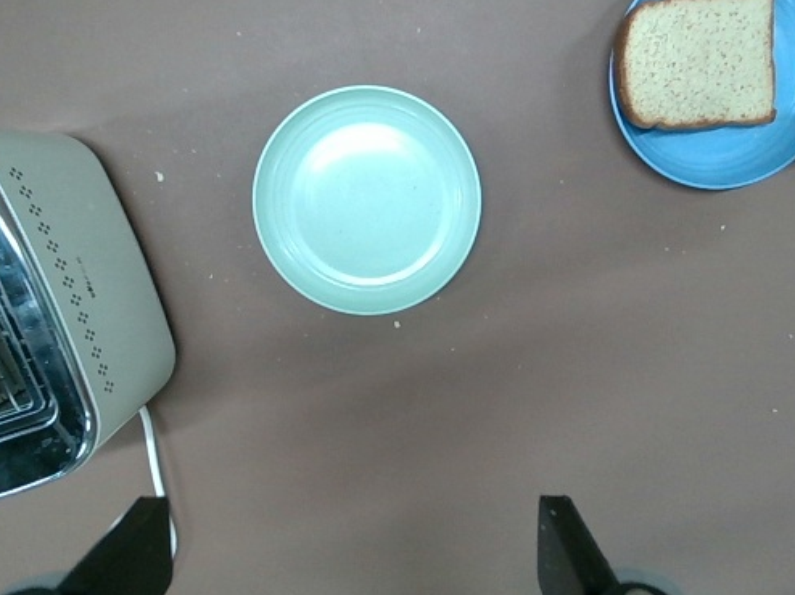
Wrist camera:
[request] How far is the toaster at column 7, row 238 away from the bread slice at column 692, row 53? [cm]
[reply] 52.9 centimetres
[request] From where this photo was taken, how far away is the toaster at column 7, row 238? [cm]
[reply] 39.0 centimetres
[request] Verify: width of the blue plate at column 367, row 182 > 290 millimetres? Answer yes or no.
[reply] No
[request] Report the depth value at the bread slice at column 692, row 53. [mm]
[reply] 511 millimetres
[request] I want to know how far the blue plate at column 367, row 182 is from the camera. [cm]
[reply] 55.7 centimetres
